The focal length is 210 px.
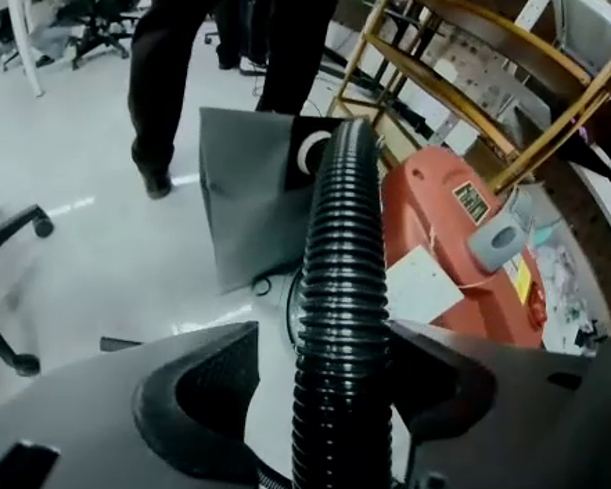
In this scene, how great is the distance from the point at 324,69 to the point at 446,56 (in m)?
0.923

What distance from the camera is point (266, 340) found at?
1.567ft

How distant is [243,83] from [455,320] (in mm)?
1406

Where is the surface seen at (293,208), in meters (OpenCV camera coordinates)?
(-0.019, -0.053, 0.309)

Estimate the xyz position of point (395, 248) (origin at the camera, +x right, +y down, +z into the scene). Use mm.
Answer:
(73, 4, 162)

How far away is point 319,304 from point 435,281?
0.318 ft

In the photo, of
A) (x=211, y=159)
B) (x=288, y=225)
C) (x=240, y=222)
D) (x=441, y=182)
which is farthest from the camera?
(x=288, y=225)

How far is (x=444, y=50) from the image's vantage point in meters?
0.901

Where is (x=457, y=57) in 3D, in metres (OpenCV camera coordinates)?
(0.986, -1.202, 0.848)

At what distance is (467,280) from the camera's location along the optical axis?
134mm

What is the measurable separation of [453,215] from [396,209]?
5.1 centimetres

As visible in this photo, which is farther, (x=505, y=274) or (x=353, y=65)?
(x=353, y=65)

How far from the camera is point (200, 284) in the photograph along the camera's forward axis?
495mm

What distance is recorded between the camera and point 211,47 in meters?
1.217

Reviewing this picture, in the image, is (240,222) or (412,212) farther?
(240,222)

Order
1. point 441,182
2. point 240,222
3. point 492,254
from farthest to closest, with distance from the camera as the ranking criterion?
point 240,222 > point 441,182 > point 492,254

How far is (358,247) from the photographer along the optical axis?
10.5cm

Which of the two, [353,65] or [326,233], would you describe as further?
[353,65]

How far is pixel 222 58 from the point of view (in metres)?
0.998

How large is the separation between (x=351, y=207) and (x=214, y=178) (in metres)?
0.195

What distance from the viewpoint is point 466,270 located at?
0.135 m

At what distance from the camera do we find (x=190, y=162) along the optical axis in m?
0.652
